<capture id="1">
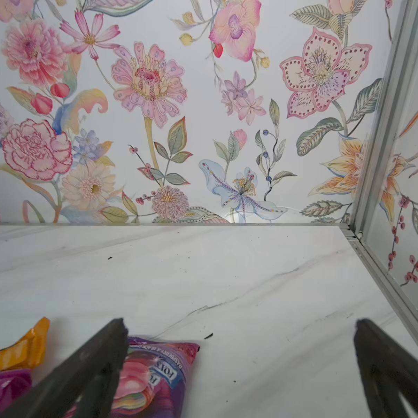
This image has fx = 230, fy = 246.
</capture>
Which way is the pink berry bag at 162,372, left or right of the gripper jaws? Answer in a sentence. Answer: To line up with the pink berry bag at 162,372, the gripper must shift left.
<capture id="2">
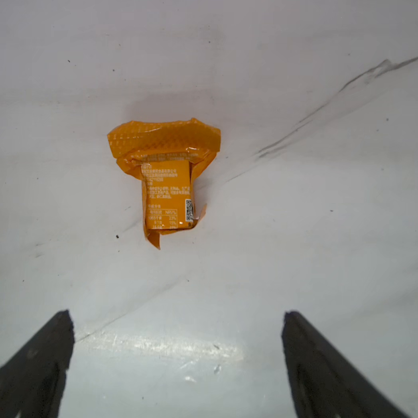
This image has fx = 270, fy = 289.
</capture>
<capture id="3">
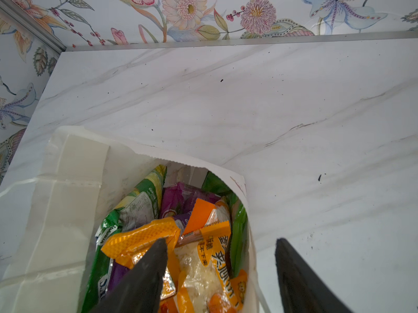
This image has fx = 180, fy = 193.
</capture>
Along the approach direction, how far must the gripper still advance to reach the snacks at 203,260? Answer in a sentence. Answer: The approach depth from the fingertips to the snacks at 203,260 is about 1.5 in.
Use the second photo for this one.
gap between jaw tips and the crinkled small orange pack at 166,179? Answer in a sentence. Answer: From the end effector fingertips to the crinkled small orange pack at 166,179 it is 3.5 in.
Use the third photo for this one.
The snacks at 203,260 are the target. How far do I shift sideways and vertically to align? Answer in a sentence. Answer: The horizontal and vertical correction to target the snacks at 203,260 is 0.5 in left and 2.8 in down.
